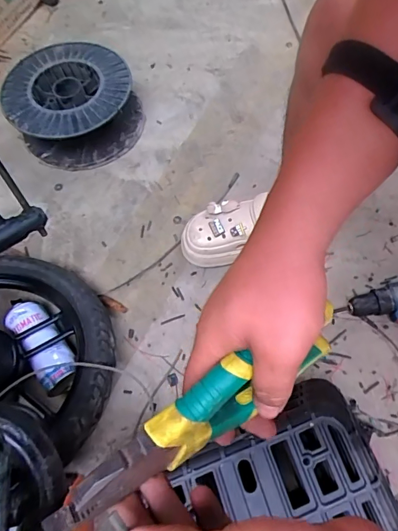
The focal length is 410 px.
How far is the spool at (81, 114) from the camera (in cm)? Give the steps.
Endpoints: (1, 106), (142, 106)
Physical span: about 30.5 cm
Apparent span = 142 - 1 = 141 px
Depth = focal length * physical span / apparent span = 410 * 30.5 / 141 = 88.7 cm
